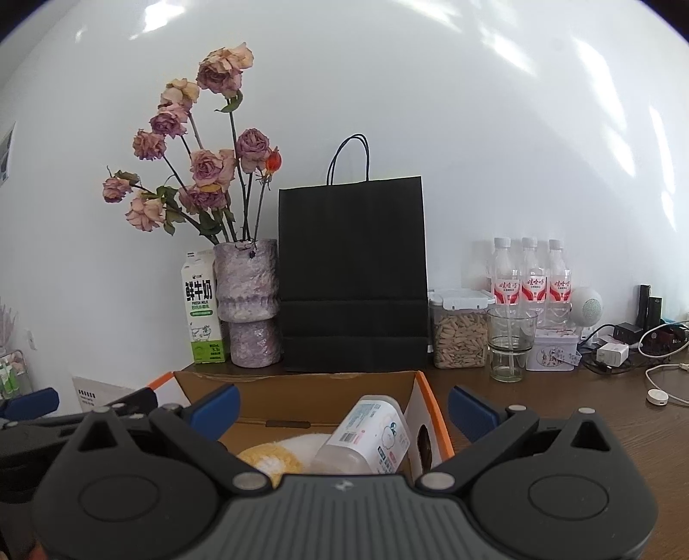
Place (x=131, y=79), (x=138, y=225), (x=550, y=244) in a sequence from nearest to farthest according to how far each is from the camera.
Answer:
(x=138, y=225) < (x=550, y=244) < (x=131, y=79)

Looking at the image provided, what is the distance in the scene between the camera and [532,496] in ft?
0.148

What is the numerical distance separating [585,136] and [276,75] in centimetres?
71.8

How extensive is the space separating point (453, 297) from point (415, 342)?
0.102 metres

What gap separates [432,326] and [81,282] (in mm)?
1067

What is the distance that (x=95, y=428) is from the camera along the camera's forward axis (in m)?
0.064

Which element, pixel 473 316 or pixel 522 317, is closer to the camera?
pixel 522 317

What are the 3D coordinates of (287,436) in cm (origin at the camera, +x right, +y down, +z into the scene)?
(-7.1, 15.2, 36.5)

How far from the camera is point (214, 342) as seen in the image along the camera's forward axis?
62.8 cm

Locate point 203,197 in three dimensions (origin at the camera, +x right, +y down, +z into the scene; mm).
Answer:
(-227, -182, 458)

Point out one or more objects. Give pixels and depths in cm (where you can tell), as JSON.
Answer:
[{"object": "glass", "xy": [510, 344]}, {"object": "milk carton", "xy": [202, 306], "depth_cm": 61.2}, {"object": "white labelled bottle", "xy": [370, 435], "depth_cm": 23.5}, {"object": "black paper bag", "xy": [353, 276], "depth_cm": 53.7}]

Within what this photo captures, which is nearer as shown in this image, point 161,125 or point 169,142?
point 161,125

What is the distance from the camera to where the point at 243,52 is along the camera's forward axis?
1.068ft

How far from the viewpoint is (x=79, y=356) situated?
0.868m

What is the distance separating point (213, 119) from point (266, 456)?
73.4 centimetres

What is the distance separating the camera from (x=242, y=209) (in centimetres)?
54.9

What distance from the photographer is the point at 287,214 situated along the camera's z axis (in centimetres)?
54.1

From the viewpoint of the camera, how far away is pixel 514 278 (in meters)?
0.545
